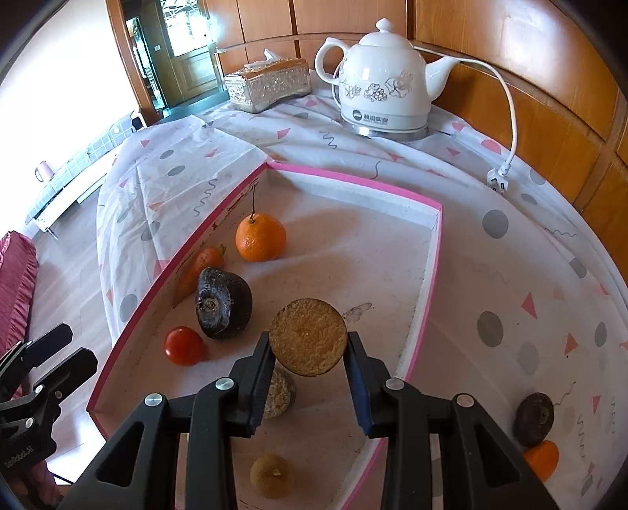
| nearer item, pixel (312, 376) vs pixel (149, 142) | pixel (312, 376) |
| nearer item, pixel (455, 450) vs pixel (344, 455) | pixel (455, 450) |
| nearer item, pixel (345, 445) vs pixel (515, 275) | pixel (345, 445) |
| Distance (pixel (455, 450), pixel (149, 142)) (cm) | 68.0 |
| estimated depth of pixel (143, 288) (cm) | 19.9 |
| pixel (344, 455)–pixel (312, 376) distance (cm) | 7.3 |
| Euclidean pixel (515, 275)–pixel (345, 445) (cm) | 21.2 |
